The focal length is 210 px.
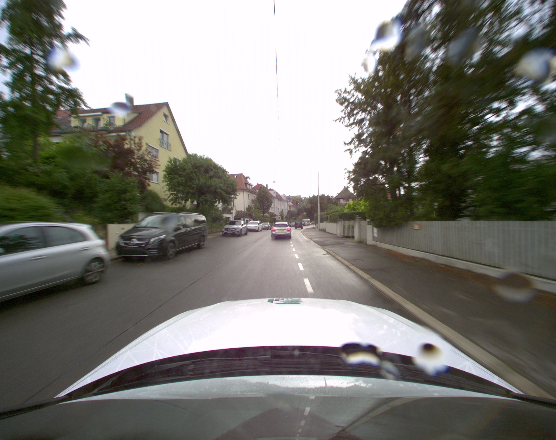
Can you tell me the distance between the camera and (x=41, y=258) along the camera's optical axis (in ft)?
13.2

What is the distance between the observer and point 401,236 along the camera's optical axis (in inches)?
320

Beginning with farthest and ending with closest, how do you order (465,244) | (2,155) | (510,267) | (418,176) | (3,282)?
(2,155) > (418,176) > (465,244) > (510,267) > (3,282)

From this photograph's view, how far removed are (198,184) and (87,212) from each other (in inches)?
409

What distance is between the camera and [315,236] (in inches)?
724

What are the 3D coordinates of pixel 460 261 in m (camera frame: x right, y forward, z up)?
(4.67, 5.43, -1.09)

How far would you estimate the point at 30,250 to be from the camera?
3877 millimetres

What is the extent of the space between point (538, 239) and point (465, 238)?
5.04 feet

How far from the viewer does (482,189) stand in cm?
495

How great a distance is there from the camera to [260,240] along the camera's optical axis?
51.0 ft

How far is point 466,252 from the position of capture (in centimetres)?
529

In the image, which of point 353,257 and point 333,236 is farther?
point 333,236

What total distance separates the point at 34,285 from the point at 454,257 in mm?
9522

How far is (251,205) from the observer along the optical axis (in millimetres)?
54507

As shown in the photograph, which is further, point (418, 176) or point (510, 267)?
point (418, 176)

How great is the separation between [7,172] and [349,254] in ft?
51.6

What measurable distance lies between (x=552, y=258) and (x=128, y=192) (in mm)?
15182

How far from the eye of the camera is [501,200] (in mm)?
4660

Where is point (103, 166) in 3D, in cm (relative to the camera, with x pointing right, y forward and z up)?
(-989, 1152, 284)

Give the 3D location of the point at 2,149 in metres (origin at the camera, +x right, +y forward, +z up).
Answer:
(-12.37, 9.20, 3.01)

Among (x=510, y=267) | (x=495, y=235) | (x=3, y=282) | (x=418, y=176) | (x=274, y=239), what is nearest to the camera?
(x=3, y=282)

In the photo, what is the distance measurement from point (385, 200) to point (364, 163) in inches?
70.2

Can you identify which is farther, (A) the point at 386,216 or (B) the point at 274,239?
(B) the point at 274,239
